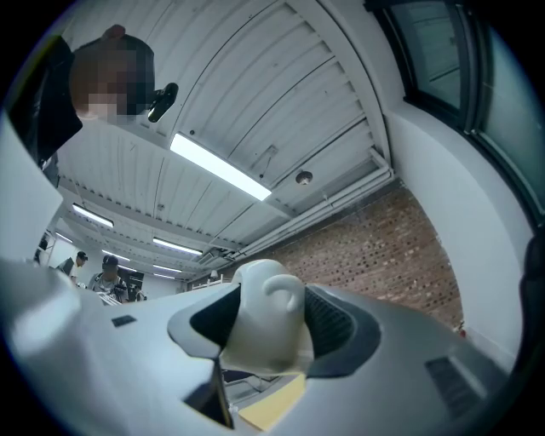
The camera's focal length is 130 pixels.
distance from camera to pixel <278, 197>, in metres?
about 2.120 m
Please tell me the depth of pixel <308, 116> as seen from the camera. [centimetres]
about 111.7 cm
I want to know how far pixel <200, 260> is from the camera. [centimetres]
about 362.1 cm
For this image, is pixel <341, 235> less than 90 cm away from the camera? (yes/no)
no
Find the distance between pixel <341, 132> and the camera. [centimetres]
about 126.8 cm
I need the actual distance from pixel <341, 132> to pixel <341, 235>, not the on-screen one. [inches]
about 56.9 in
